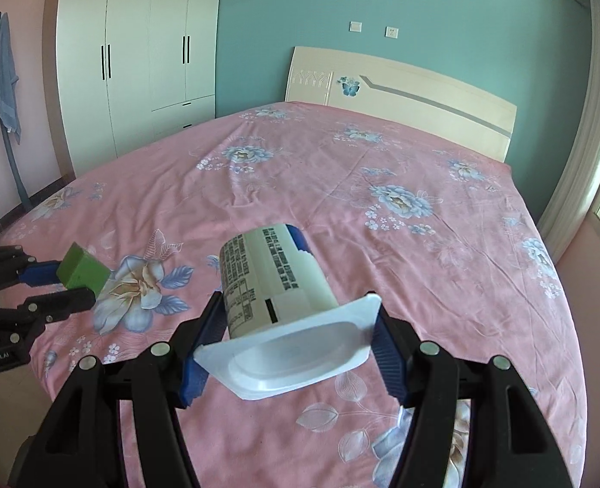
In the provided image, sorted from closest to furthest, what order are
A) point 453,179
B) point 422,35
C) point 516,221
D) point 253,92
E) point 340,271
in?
point 340,271 < point 516,221 < point 453,179 < point 422,35 < point 253,92

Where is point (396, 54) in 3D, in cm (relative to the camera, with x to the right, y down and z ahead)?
(70.8, -135.2, 145.0)

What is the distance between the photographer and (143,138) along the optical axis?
5.923 feet

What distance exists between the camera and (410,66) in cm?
142.9

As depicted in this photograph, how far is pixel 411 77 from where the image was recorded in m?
1.468

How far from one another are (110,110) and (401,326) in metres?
2.198

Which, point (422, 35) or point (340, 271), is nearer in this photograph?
point (340, 271)

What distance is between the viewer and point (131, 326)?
0.369 m

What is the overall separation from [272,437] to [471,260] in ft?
2.084

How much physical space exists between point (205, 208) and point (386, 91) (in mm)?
1630

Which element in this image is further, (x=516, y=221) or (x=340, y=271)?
(x=516, y=221)

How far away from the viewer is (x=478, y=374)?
6.6 cm

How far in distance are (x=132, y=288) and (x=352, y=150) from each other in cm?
105.2

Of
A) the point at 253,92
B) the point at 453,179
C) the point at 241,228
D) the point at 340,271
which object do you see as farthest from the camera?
the point at 253,92

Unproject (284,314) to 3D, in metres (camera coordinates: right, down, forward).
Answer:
(-0.005, 0.023, 0.085)

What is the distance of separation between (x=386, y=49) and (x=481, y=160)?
3.389ft

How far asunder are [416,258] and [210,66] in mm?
2559

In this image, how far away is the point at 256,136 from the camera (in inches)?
46.83

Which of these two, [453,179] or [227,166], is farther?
[453,179]

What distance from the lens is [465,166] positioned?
4.022 feet

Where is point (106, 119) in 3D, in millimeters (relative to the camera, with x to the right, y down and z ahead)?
(-1436, -911, 1403)

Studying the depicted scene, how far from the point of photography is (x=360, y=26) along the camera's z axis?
56.24 inches

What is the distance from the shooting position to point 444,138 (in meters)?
1.585
